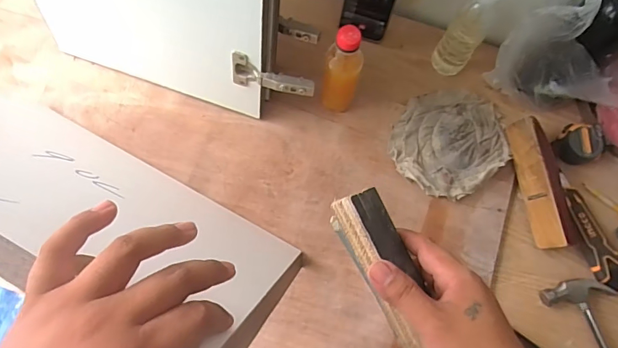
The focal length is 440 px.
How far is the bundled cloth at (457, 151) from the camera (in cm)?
67.4
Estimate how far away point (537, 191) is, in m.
0.62
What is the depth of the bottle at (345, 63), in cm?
60.8
